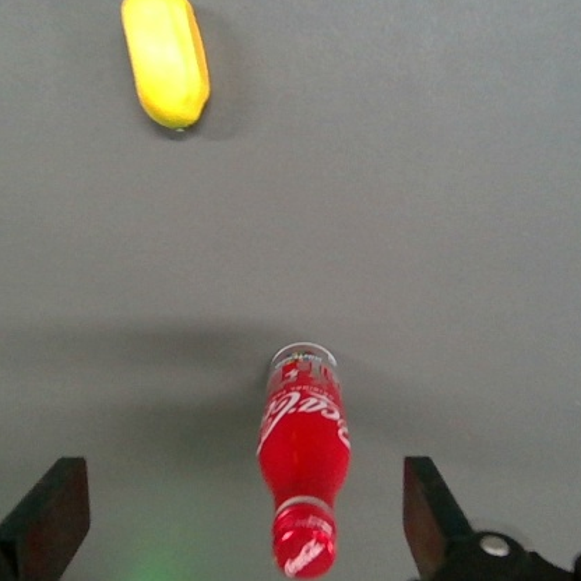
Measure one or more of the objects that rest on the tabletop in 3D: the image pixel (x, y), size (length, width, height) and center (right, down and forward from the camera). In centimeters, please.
red coca-cola bottle: [303, 450], [4.4, 2.5, 20.2], [0.7, 6.9, 29.8] cm

